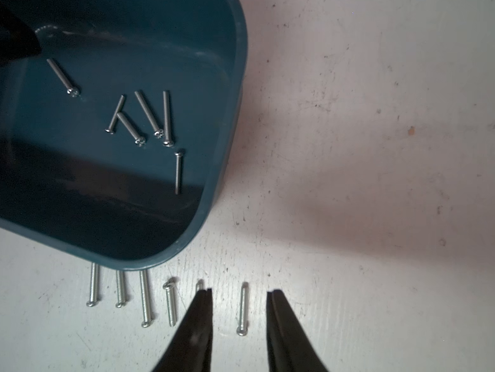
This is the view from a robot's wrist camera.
For the TCP to aim directly at the thin screw near column 140, row 139, the required in-plane correction is 4 inches left and 1 inch up.
In my own camera frame, to point at the short screw near column 242, row 330 I have to go down.
Only counting the approach direction, the thin screw near column 140, row 139 is forward of the fingertip plane by 5 inches.
